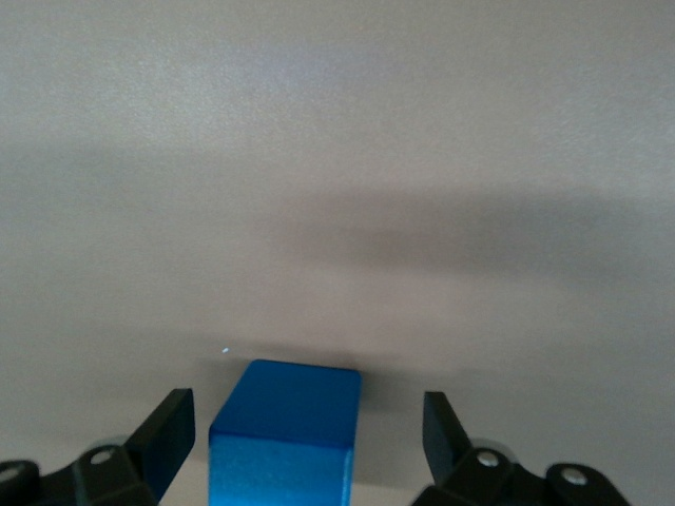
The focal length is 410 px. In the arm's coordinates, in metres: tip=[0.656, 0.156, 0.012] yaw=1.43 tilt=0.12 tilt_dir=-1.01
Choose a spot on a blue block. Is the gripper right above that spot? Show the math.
Blue block: pixel (287, 421)
Where the gripper would land: (313, 403)
Offset right in the picture ≈ -0.005 m
Offset up in the picture ≈ 0.008 m, after correcting for the viewing angle (in raw pixels, the point is below the landing spot)
Picture right, in the arm's axes = (cos(yaw), sin(yaw)) = (cos(1.43), sin(1.43)) = (0.140, 0.990)
Picture up, in the arm's axes = (-sin(yaw), cos(yaw)) = (-0.990, 0.140)
Move = offset right × picture right + offset up × picture up = -0.005 × (0.140, 0.990) + 0.008 × (-0.990, 0.140) = (-0.009, -0.004) m
Target = tip + move = (0.656, 0.156) + (-0.009, -0.004) = (0.647, 0.152) m
Distance to move = √((-0.009)² + (-0.004)²) = 0.010 m
Lined up (within 0.02 m)? 0.010 < 0.02, so yes
